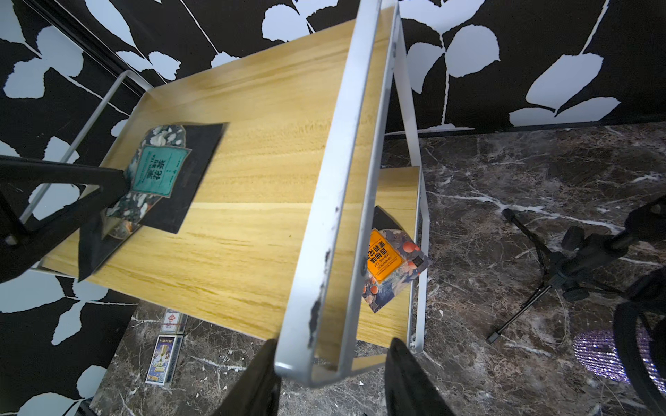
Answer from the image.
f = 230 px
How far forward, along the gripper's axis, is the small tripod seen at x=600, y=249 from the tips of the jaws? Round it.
Roughly 0.11 meters.
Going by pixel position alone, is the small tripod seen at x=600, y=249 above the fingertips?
Yep.
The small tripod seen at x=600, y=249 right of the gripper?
Yep.
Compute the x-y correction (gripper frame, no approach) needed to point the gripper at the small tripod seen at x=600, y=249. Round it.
Right 0.23 meters / down 0.03 meters.
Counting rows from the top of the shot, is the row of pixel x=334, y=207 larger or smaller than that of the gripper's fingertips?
Smaller.
